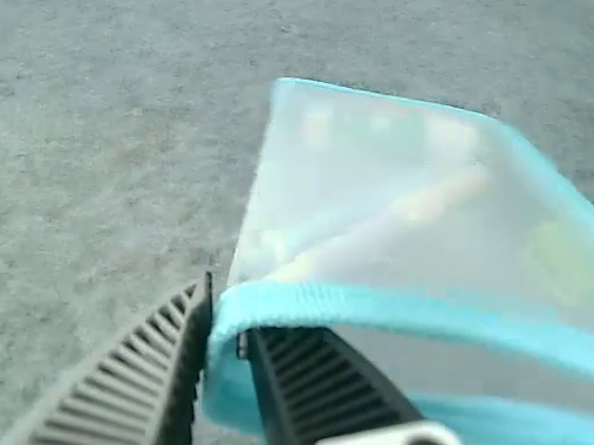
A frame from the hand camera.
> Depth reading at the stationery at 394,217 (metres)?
About 0.227 metres from the camera.
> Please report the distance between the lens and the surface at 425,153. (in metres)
Its depth is about 0.255 metres.
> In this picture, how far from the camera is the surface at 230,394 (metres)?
I'd estimate 0.119 metres.
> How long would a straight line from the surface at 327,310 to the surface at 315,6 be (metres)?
Around 0.260 metres.
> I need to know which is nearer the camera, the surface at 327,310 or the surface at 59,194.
The surface at 327,310 sits closer.
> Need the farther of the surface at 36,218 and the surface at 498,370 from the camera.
The surface at 36,218 is farther.
